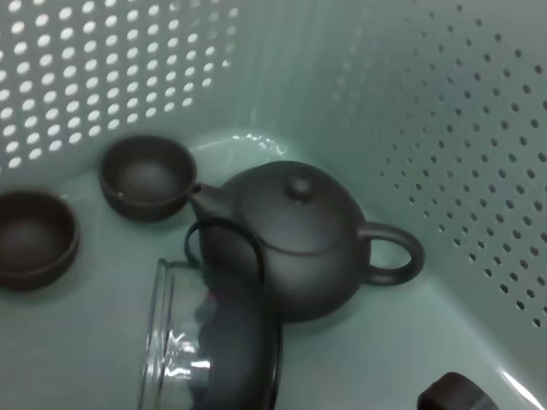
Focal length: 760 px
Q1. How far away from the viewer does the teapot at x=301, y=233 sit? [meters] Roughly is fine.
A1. 0.33 m

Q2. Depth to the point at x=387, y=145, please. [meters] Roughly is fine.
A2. 0.37 m

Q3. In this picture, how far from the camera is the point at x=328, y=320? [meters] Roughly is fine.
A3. 0.36 m

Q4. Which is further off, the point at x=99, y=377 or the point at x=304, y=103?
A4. the point at x=304, y=103

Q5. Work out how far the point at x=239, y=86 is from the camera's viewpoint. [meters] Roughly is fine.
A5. 0.39 m

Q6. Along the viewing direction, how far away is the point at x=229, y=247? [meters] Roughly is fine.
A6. 0.33 m

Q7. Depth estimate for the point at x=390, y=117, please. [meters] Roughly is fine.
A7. 0.36 m

